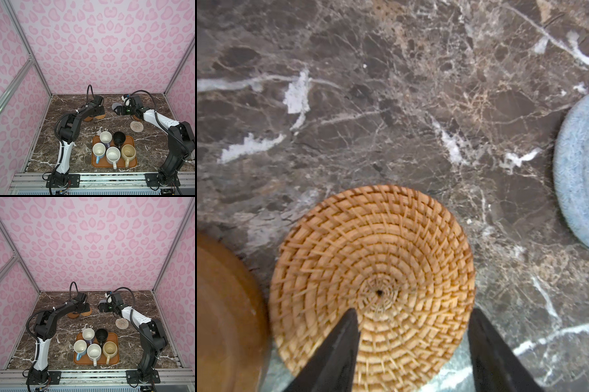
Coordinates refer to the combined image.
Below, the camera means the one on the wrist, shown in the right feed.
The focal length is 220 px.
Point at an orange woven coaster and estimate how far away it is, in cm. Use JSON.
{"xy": [371, 250], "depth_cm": 11.3}
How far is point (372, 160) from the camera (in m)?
0.118
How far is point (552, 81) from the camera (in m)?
0.149
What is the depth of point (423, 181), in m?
0.125
